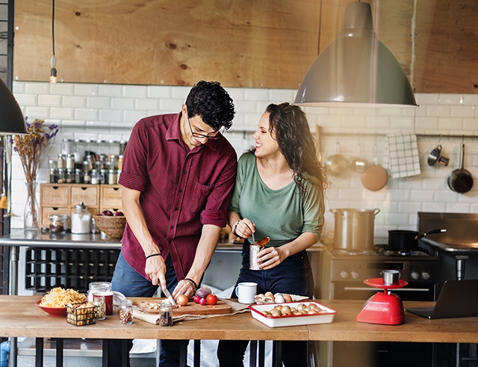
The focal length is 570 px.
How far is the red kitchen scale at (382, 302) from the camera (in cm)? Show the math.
Opposite edges: (356, 317), (404, 317)
Real size: about 19.0 cm
Size in pixels = 404 - 356 = 48 px
Distance from the camera = focal length * real size / size in pixels = 570 * 19.0 / 48 = 225.6 cm
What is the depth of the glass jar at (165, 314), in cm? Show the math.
Opposite edges: (165, 299), (166, 326)
Real size: about 10.6 cm
Size in pixels = sqrt((166 - 165)^2 + (326 - 299)^2) = 27 px
Distance from the camera = focal length * real size / size in pixels = 570 * 10.6 / 27 = 223.8 cm
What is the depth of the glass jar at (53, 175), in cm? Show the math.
Opposite edges: (53, 168), (53, 183)
Real size: about 12.4 cm
Size in pixels = 183 - 168 = 15 px
Distance from the camera = focal length * real size / size in pixels = 570 * 12.4 / 15 = 471.2 cm
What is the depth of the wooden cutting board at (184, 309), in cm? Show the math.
Opposite edges: (137, 306), (231, 309)
Real size: about 38.9 cm
Size in pixels = sqrt((231 - 137)^2 + (309 - 306)^2) = 94 px
Distance from the camera = focal length * real size / size in pixels = 570 * 38.9 / 94 = 235.9 cm
